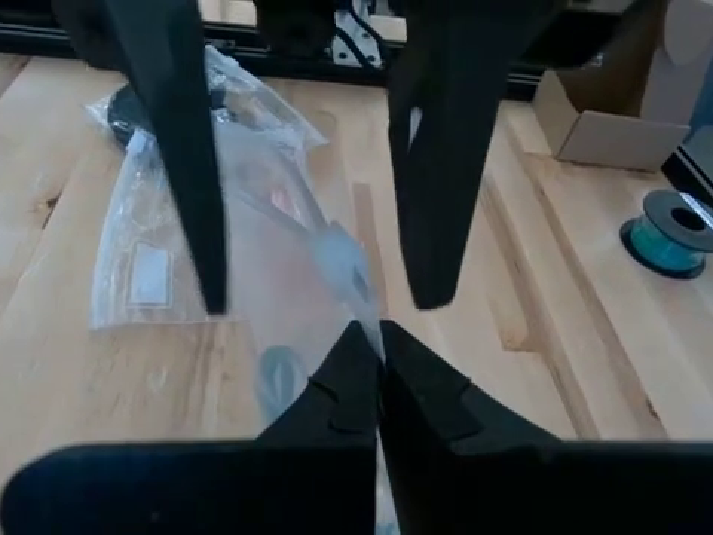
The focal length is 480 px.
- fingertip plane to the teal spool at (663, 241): 26 centimetres
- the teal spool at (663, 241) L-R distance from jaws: 24 centimetres right
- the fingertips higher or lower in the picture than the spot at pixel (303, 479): higher
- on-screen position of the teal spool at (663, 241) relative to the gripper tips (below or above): above
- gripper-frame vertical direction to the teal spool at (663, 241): down
